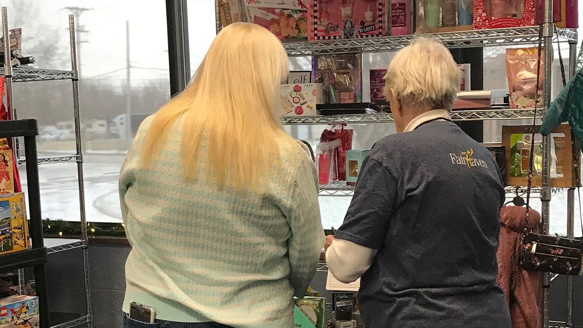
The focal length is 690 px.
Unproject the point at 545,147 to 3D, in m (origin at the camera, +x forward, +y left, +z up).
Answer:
(2.78, -1.02, 0.06)

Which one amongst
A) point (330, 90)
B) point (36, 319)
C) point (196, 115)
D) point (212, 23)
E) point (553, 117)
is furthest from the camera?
point (212, 23)

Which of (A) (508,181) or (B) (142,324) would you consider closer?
(B) (142,324)

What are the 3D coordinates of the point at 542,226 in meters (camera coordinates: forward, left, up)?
(2.79, -1.01, -0.25)

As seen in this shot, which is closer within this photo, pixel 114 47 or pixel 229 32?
pixel 229 32

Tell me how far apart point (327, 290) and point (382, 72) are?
1.16 metres

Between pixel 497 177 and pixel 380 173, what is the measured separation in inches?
14.7

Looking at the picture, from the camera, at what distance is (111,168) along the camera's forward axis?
4444 millimetres

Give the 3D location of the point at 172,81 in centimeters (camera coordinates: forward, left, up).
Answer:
(421, 72, 50)

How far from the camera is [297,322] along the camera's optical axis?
3122 mm

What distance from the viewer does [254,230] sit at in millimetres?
1690

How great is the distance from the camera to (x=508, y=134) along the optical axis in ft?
9.67

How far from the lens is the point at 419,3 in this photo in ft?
9.94

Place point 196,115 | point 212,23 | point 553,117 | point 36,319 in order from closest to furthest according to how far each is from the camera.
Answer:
point 196,115, point 36,319, point 553,117, point 212,23

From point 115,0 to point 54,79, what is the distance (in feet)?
2.09

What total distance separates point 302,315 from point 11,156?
141 cm

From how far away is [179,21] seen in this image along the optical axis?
4.20 meters

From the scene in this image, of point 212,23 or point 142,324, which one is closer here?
point 142,324

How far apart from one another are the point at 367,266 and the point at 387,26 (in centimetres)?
152

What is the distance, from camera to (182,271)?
1.69 m

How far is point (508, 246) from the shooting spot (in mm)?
2719

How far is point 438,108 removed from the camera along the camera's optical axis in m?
2.01

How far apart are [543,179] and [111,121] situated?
273 cm
